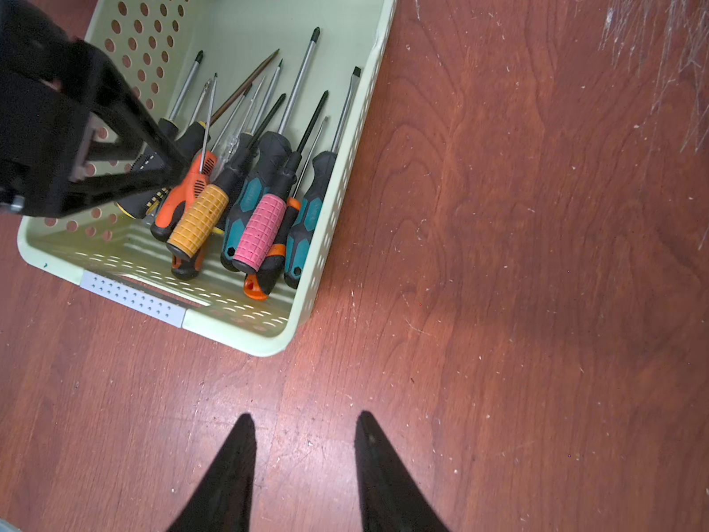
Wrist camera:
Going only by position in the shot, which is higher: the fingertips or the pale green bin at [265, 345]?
the pale green bin at [265, 345]
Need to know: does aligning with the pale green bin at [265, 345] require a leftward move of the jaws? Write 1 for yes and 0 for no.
1
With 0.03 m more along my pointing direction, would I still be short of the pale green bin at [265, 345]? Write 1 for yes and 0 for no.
1
